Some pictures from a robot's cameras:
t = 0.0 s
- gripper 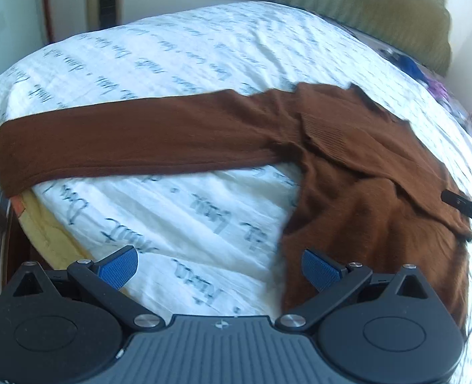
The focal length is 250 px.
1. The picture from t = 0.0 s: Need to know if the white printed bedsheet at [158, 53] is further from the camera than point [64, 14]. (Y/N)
N.
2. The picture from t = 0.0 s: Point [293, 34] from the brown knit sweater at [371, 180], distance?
About 42.6 cm, straight-line.
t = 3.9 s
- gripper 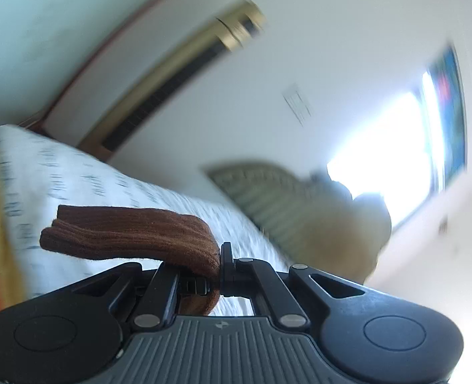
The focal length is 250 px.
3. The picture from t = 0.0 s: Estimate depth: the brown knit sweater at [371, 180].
Looks like 24.4 cm.
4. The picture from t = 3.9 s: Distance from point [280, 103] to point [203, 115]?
Roughly 35.0 cm.
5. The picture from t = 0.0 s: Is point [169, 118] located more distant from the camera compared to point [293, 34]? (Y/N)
N.
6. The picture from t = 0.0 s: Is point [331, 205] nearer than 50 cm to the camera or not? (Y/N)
Y.
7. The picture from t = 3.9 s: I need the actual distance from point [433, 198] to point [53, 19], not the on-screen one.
I'd say 265.1 cm.
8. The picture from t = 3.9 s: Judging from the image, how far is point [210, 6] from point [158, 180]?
I'd say 79.8 cm.
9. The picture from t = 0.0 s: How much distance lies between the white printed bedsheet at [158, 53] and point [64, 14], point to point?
Roughly 87.2 cm.
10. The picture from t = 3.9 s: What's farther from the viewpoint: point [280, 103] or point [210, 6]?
Farther: point [280, 103]
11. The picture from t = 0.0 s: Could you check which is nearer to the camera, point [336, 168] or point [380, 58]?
point [336, 168]
